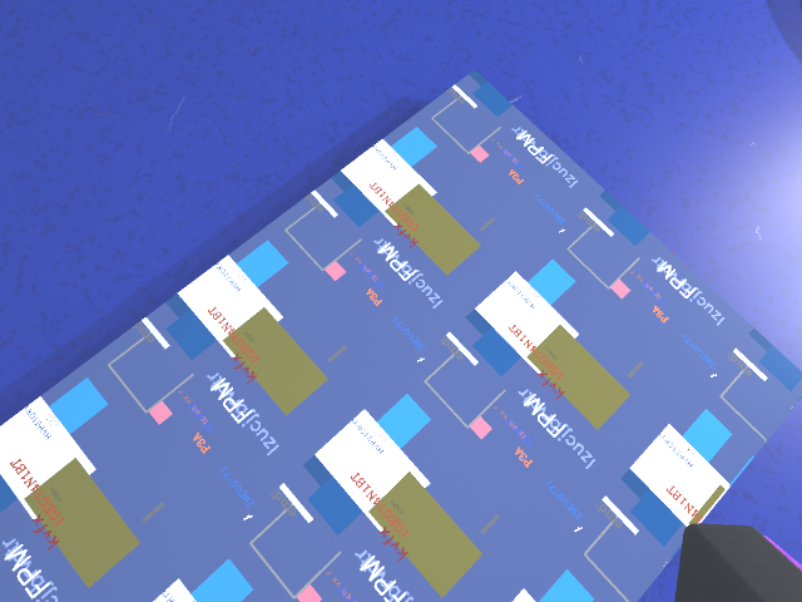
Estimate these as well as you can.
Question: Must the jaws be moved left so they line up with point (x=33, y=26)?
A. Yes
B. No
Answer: A

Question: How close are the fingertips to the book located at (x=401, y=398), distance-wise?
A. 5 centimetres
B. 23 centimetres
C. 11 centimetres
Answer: C

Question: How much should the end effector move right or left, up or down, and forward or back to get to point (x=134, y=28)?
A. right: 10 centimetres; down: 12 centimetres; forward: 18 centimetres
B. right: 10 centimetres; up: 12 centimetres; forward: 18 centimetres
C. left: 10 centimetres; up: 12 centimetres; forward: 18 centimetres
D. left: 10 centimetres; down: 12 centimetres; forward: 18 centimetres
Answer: C

